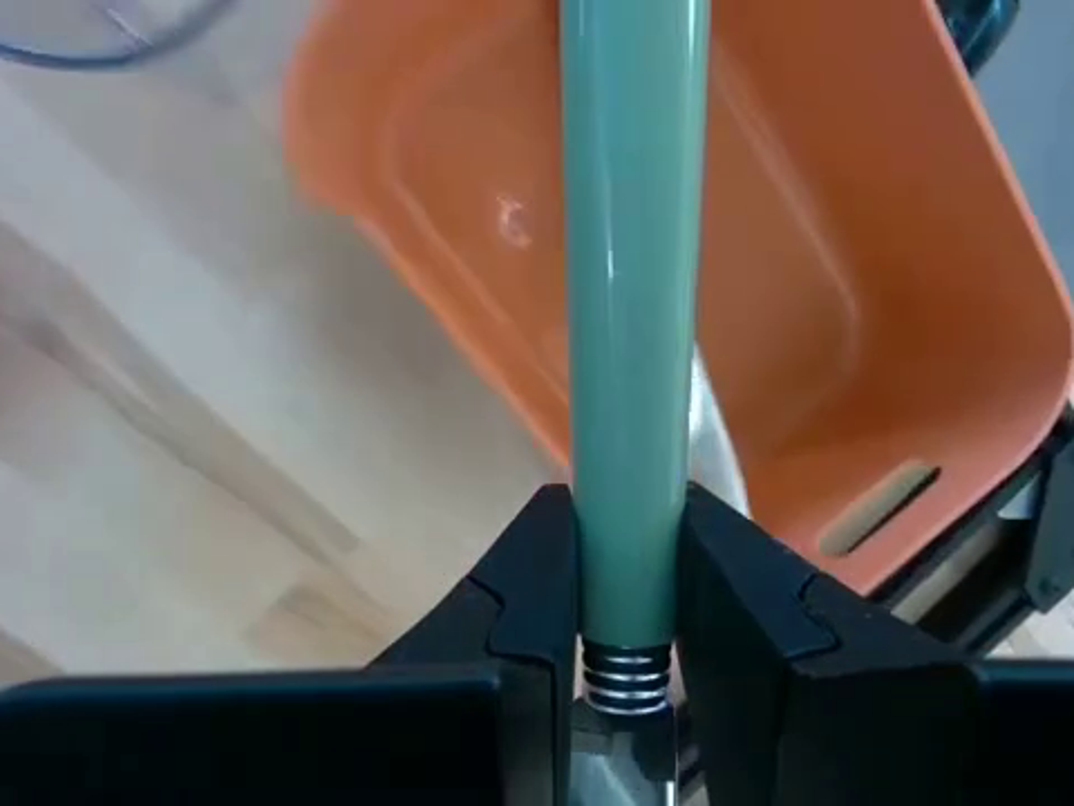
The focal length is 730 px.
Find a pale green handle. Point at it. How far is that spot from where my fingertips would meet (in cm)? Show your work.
Where the fingertips would meet: pixel (634, 523), depth: about 10.9 cm
Pale green handle: pixel (634, 292), depth: about 8.1 cm
Forward = object depth - fingertip depth = 8.1 - 10.9 = -2.8 cm
Right of the fingertips: about -0.3 cm
Down from the fingertips: about -3.0 cm
Straight-line distance = sqrt(forward^2 + right^2 + down^2) = sqrt((-2.8)^2 + (-0.3)^2 + (-3.0)^2) = 4.1 cm
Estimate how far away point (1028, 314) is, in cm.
20.5
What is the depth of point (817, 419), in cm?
27.3
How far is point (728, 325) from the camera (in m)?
0.27
